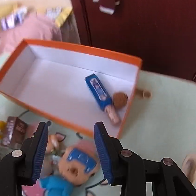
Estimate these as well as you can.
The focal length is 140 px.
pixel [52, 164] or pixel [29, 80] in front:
pixel [52, 164]
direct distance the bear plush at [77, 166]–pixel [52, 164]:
4.1 cm
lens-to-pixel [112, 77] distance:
25.2 cm
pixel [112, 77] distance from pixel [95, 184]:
17.5 cm
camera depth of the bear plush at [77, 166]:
16.6 cm
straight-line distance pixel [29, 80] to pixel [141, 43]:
62.6 cm
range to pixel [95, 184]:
18.0 cm
